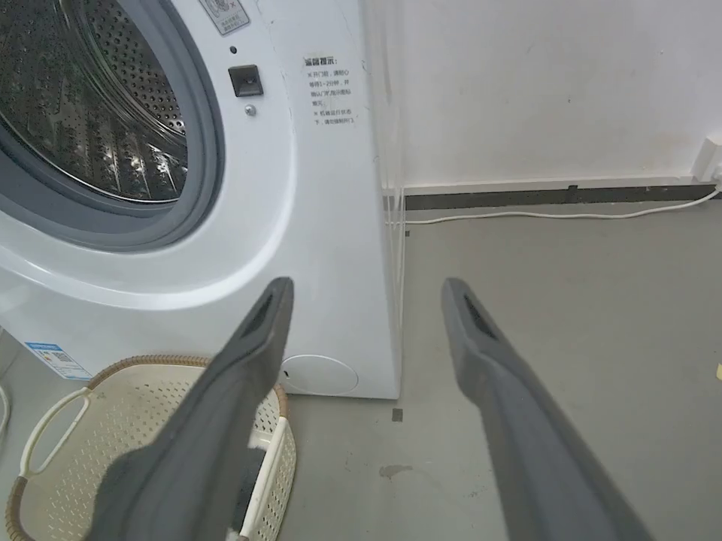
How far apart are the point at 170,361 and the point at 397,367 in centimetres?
31.9

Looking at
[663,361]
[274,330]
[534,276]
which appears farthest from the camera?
[534,276]

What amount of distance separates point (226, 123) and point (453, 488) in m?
0.51

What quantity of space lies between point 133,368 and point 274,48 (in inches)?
18.77

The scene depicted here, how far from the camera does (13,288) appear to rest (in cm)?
47.8

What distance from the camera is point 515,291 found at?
2.373ft

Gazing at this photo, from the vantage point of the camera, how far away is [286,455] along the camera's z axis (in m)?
0.44

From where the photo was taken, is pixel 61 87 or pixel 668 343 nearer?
pixel 61 87

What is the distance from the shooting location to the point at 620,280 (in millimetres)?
707

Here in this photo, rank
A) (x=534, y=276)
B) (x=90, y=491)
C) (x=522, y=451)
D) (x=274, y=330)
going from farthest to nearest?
(x=534, y=276) > (x=90, y=491) > (x=274, y=330) > (x=522, y=451)

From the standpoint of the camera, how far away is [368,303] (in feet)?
1.34

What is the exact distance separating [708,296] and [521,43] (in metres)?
0.58

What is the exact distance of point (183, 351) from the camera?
0.53 m

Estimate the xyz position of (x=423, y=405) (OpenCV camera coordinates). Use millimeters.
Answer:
(99, 213, 581)

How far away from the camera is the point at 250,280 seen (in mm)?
405

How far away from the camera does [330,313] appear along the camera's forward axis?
1.408 ft

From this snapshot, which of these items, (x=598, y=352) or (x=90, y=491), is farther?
(x=598, y=352)

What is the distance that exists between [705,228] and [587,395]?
0.53m

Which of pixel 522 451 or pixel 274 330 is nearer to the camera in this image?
pixel 522 451

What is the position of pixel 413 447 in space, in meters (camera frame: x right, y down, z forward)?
(0.076, 0.259, 0.537)

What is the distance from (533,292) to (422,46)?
530 mm

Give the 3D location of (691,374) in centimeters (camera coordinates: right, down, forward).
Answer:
(51.2, 16.2, 55.6)

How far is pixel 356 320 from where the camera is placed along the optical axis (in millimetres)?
432
